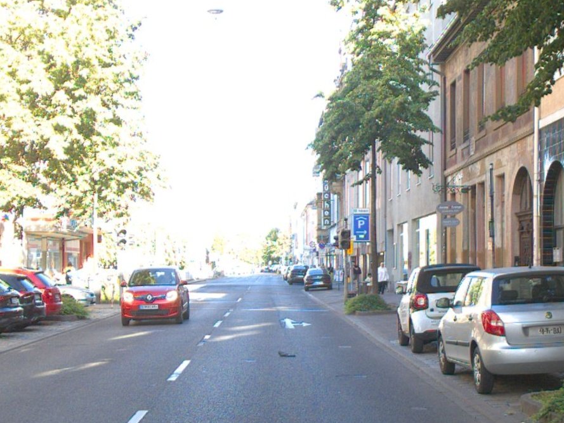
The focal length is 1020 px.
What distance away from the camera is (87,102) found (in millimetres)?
28667

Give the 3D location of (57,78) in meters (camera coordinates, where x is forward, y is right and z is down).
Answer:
(28.60, -6.20, -3.47)

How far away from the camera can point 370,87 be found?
31802mm

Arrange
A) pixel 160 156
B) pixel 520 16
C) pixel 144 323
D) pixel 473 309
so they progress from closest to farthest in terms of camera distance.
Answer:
pixel 520 16, pixel 473 309, pixel 144 323, pixel 160 156

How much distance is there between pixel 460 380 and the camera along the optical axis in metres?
14.0

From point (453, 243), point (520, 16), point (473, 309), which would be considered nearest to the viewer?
point (520, 16)

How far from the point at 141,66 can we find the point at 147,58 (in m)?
0.29

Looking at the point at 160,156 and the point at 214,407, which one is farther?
the point at 160,156

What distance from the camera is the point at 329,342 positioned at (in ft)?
68.9

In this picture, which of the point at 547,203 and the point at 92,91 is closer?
the point at 547,203

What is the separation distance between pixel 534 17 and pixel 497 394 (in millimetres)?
4423

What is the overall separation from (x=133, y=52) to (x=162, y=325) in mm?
9126

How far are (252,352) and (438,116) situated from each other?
2271cm

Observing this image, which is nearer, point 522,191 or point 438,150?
point 522,191

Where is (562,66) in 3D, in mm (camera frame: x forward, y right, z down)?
(10408, 2832, -1393)

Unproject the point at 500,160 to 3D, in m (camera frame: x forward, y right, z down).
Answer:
(29.44, 6.27, -1.38)

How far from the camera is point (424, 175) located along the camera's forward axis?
4278 centimetres

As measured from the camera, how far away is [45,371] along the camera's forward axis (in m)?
15.3

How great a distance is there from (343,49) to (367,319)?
9.57 metres

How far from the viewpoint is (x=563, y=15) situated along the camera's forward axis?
34.7ft

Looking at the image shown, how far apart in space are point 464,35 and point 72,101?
17242mm

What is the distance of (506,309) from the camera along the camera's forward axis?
1230cm

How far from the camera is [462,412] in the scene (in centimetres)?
1124
